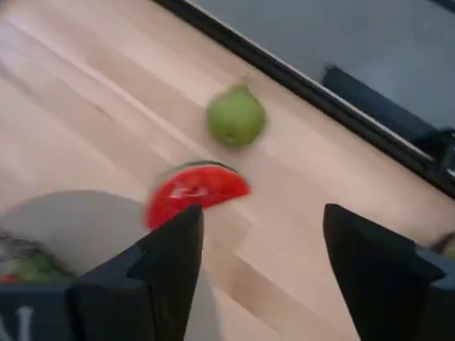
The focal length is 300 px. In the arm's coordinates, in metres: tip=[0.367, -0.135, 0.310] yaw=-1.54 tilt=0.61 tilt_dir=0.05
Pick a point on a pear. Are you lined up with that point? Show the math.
Pear: pixel (236, 116)
Spot straight below the gripper: (238, 239)
Gap right in the image ≈ -0.002 m
Gap up in the image ≈ 0.155 m
Image right, in the arm's axes = (cos(yaw), sin(yaw)) = (cos(-1.54), sin(-1.54)) = (0.031, -1.000)
Image up, in the arm's axes = (-sin(yaw), cos(yaw)) = (1.000, 0.031)
Move = gap right * image right + gap up * image up = -0.002 * (0.031, -1.000) + 0.155 * (1.000, 0.031) = (0.155, 0.007) m
Target = tip + move = (0.367, -0.135) + (0.155, 0.007) = (0.522, -0.128) m
Distance to move = sqrt(0.155^2 + 0.007^2) = 0.155 m
Lined up (within 0.02 m)? 0.155 >= 0.02, so no
